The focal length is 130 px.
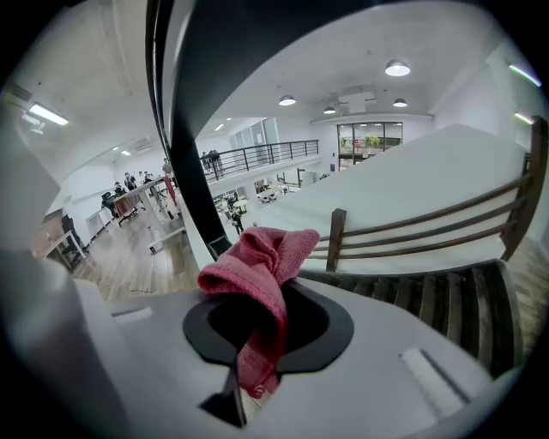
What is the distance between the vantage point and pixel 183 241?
4.140 feet

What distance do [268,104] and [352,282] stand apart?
560.0 centimetres

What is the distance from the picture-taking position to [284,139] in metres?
5.290

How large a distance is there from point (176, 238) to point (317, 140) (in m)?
7.645

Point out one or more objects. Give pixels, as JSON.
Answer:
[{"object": "distant balcony railing", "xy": [265, 153]}]

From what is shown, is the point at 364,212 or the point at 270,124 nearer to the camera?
the point at 364,212

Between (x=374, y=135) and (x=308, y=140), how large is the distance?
10.576 ft

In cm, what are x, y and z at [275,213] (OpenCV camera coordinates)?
(3.4, 0.4, 257.6)

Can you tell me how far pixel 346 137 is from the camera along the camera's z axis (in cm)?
544.8

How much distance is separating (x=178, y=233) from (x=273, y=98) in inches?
202.94

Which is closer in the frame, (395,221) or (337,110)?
(395,221)

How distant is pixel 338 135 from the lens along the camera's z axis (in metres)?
5.721

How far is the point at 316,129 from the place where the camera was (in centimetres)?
616.8

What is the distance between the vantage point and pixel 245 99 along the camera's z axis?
3.306 m

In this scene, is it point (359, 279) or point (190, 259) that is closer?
point (190, 259)

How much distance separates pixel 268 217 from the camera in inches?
111.69

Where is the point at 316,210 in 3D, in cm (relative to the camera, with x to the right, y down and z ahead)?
(59.3, -4.6, 177.7)

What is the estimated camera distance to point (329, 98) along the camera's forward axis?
4071mm
